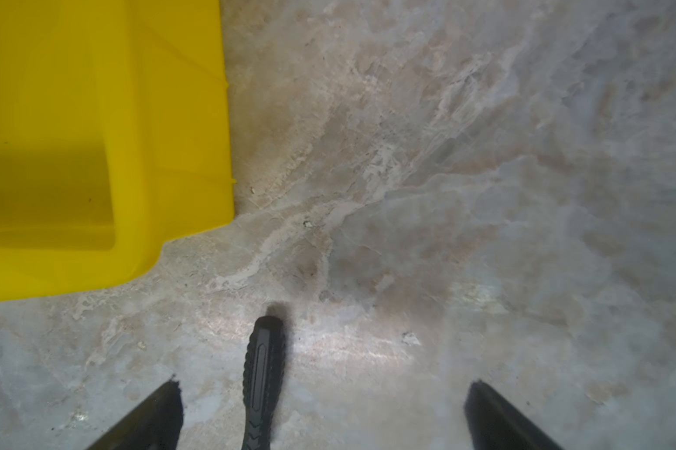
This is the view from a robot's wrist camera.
find the forward offset of the screwdriver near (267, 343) from the fingertips along the approach axis
A rough figure will do. Say it as you would aloud.
five centimetres

how far is the bin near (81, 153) in front of gripper along the direction its pointing
A rough figure will do. Say it as you would aloud.
ten centimetres

left/right distance from the fingertips to the screwdriver
A rough figure will do. Say it as you would aloud.
left: three centimetres

